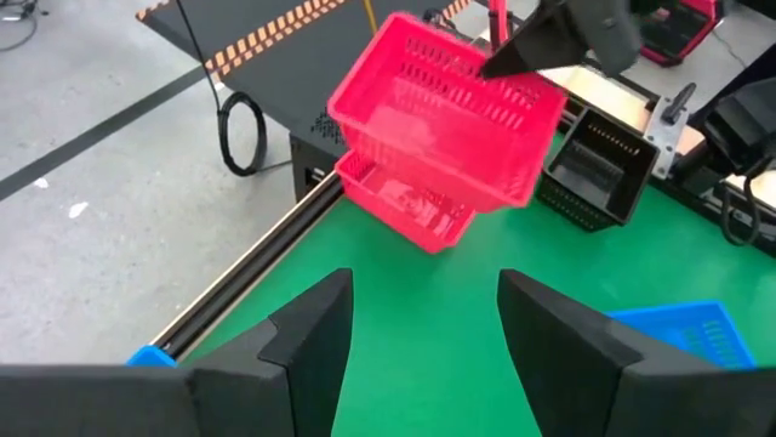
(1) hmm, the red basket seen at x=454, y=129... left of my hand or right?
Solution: right
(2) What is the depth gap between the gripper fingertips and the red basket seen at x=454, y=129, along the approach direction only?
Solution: ~26.6 cm
